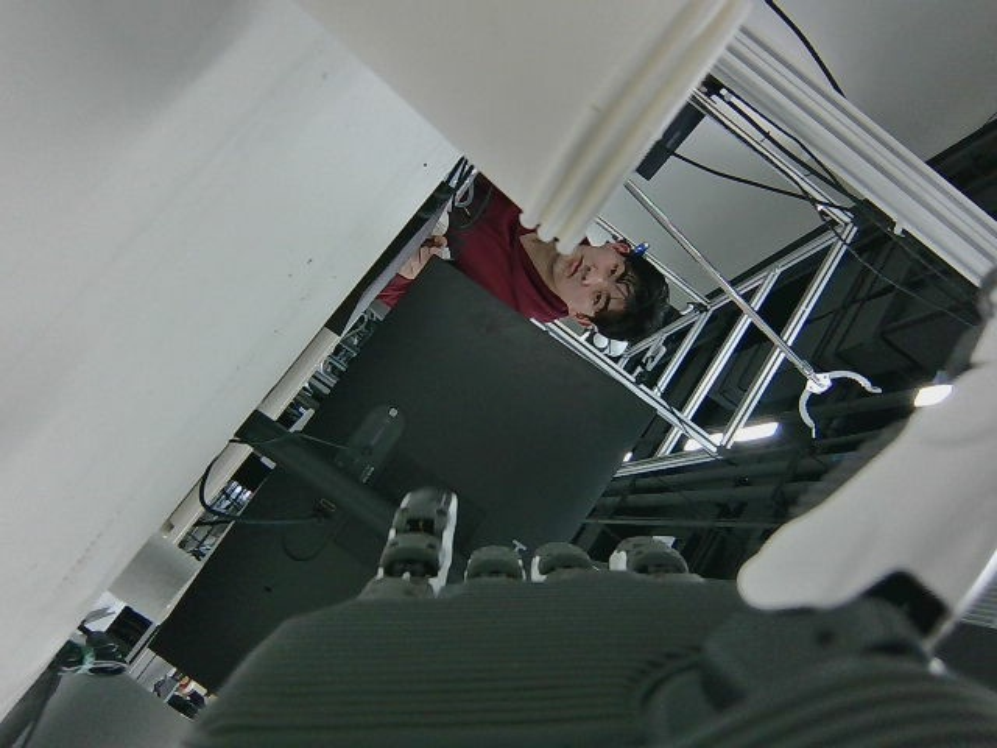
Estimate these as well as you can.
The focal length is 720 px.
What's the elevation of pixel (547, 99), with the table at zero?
9.5 cm
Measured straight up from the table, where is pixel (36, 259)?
0.0 cm
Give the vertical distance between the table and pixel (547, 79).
9.3 cm
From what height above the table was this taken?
11.4 cm
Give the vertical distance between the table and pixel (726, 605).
16.1 cm
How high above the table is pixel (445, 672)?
13.5 cm
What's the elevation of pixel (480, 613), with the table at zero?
13.6 cm
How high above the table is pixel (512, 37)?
8.2 cm
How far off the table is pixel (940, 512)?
17.0 cm
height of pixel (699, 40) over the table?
11.4 cm
